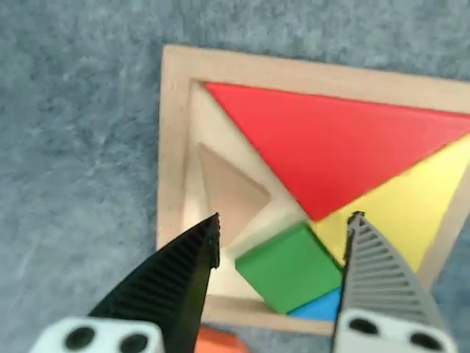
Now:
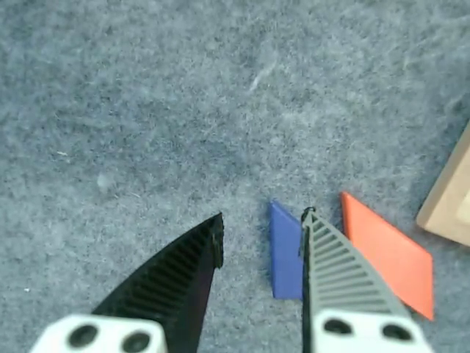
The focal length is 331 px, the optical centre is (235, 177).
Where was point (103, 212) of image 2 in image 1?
out of view
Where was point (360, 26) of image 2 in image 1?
[94, 194]
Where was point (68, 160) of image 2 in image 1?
out of view
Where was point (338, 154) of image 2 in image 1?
hidden
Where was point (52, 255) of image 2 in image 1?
out of view
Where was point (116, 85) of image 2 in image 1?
out of view
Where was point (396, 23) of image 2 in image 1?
[123, 183]
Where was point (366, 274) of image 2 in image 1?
on the gripper
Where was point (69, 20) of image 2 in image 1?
out of view
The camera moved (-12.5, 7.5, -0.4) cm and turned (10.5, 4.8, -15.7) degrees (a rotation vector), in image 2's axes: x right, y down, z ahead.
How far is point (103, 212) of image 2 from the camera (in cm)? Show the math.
Same point in image 1: out of view, so can't triangulate
Estimated depth ≈ 16.1 cm
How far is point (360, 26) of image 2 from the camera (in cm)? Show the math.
Same point in image 1: (94, 194)
Lens distortion: small
Without the rotation = (94, 194) rotated by (-10.5, -4.8, 15.7) degrees = (50, 212)
Disparity in x = 50 - 360 = -310 px
Pixels from centre = 50 - 235 = -185 px
Depth = (focal length × move right - pixels from centre × move ahead) / disparity = (331 × (-12.5) - (-185) × (-0.4)) / (-310) = (-4137.5 - 74) / (-310) = -4211.5 / (-310) = 13.6 cm
